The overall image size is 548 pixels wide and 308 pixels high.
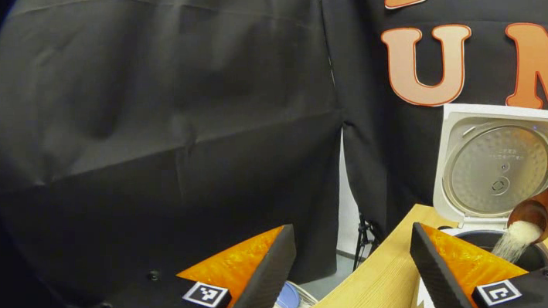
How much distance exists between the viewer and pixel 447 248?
3.69 inches

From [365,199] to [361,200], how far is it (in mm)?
23

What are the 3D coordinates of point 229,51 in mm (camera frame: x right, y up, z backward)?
(-146, 330, -662)

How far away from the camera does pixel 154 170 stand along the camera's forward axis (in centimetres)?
56.9

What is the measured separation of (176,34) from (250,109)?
1.098ft

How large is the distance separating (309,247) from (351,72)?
913 mm

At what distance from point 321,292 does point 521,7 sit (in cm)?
177.4

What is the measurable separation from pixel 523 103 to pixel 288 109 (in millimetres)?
778

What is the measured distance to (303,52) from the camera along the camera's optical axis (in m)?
0.872

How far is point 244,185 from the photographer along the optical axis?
2.434 ft

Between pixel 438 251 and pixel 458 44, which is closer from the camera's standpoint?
pixel 438 251

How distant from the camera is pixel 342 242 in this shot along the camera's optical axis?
4.243 ft

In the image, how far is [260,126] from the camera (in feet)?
2.484

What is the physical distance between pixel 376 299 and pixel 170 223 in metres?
0.534

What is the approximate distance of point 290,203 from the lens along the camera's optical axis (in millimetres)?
916

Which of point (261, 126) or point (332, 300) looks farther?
point (261, 126)

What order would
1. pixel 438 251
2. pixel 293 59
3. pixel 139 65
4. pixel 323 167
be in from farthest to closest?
pixel 323 167 → pixel 293 59 → pixel 139 65 → pixel 438 251

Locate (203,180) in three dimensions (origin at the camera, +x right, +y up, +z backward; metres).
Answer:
(-0.193, -0.082, -0.651)

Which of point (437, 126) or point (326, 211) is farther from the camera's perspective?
point (326, 211)

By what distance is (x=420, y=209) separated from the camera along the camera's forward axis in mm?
737

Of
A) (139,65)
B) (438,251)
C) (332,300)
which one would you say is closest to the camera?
(438,251)

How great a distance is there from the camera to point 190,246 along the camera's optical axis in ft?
2.153

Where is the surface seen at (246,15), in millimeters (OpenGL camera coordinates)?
(-122, 494, -680)
